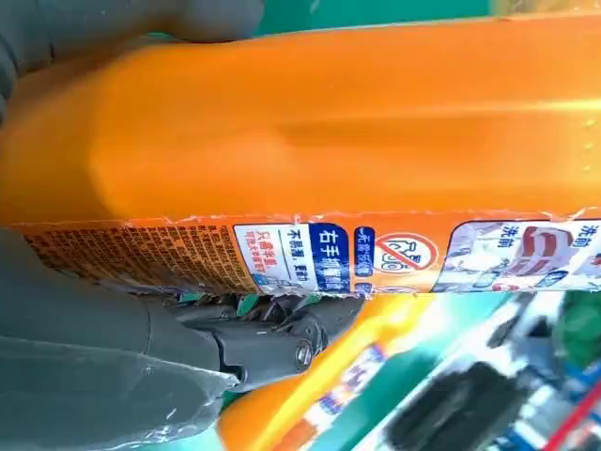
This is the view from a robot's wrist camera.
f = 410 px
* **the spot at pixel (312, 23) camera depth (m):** 0.27
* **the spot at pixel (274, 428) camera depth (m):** 0.39
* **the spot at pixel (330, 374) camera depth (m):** 0.40
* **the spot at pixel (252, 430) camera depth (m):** 0.38
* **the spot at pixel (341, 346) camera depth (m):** 0.41
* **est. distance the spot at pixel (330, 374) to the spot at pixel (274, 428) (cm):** 7
